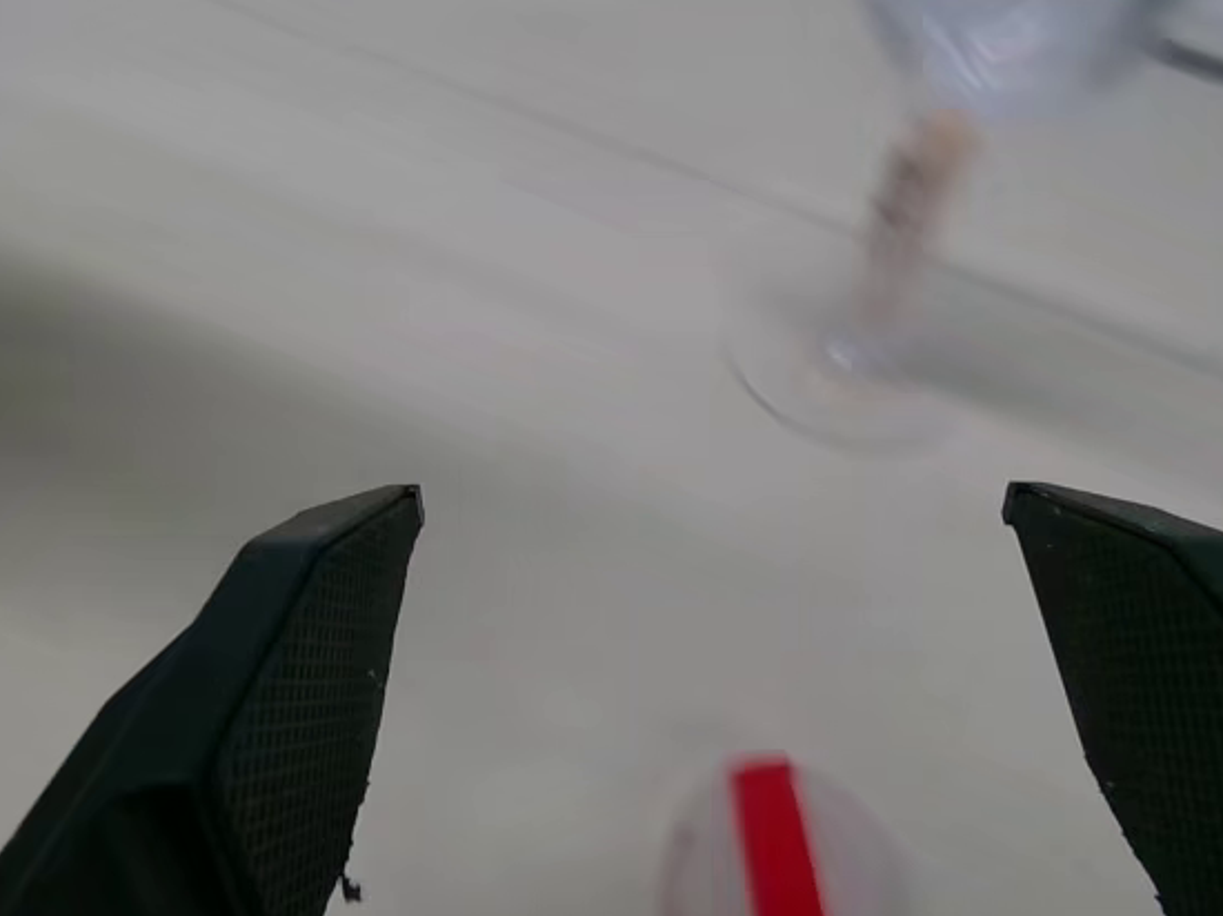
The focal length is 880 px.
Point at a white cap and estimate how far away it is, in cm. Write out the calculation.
Position in the image: (781, 888)
Endpoints: (668, 859), (892, 859)
Apparent size = 892 - 668 = 224 px
Real size: about 4.0 cm
Distance from the camera = focal length * real size / apparent size = 880 * 4.0 / 224 = 15.7 cm
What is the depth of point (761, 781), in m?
0.166
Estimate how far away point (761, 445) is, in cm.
24.2
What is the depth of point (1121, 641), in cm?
8.0
